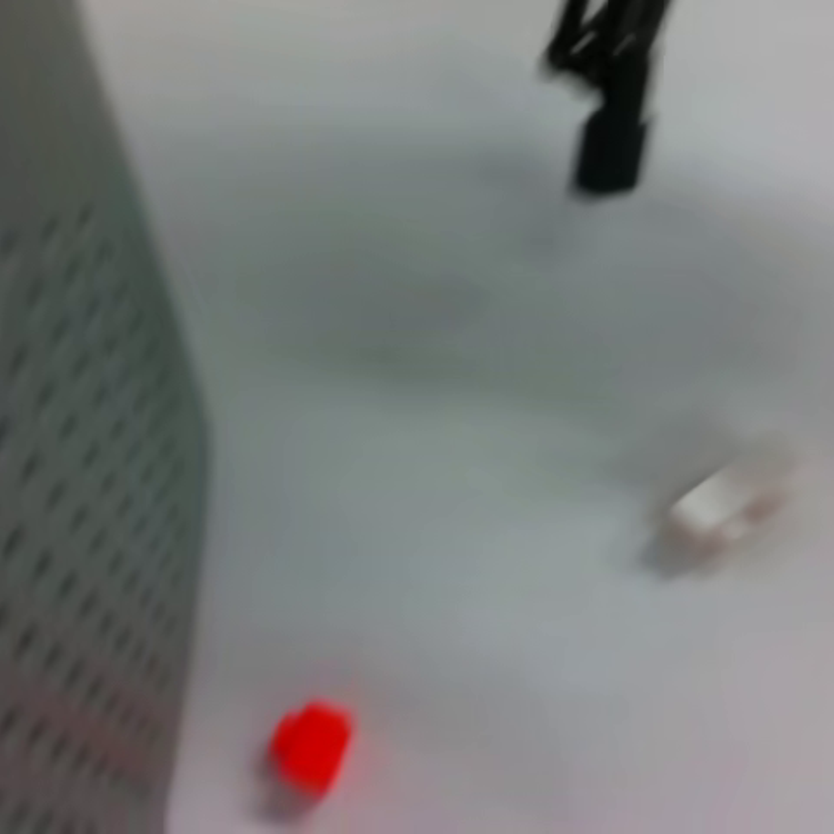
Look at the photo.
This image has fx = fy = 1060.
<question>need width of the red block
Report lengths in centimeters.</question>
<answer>1.5 centimetres</answer>
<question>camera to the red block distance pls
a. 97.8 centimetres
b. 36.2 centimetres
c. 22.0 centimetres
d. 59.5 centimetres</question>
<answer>c</answer>
